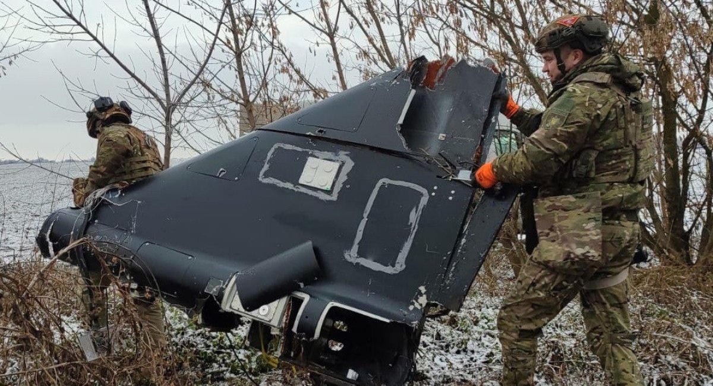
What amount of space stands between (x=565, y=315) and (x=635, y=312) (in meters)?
0.77

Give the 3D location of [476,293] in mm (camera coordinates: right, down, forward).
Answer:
(1439, 1203, 6566)

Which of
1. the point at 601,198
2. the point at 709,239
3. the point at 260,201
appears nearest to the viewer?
the point at 601,198

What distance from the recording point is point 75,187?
4465 millimetres

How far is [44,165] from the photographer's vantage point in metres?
5.81

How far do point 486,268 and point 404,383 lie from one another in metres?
3.72

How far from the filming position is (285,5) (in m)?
6.41

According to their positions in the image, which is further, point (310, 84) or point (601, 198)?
point (310, 84)

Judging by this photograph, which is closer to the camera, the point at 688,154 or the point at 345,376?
the point at 345,376

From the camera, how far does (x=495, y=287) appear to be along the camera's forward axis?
660 centimetres

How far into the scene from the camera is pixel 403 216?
9.72ft

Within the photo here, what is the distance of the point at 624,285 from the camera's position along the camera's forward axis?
3004mm

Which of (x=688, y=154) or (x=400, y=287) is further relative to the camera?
(x=688, y=154)

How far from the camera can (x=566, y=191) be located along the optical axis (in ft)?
9.41

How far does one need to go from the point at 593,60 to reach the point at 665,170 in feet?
13.4

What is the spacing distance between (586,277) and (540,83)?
3487 mm

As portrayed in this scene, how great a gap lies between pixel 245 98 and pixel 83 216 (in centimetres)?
316

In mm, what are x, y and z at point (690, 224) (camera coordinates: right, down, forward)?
(3941, 368, 6453)

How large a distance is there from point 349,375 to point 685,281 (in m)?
4.33

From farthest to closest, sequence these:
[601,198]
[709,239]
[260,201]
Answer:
1. [709,239]
2. [260,201]
3. [601,198]

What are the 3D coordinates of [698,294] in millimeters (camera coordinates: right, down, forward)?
(3374, 1000, 5391)

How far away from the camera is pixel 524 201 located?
3.13 m

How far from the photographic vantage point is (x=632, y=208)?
9.38 ft
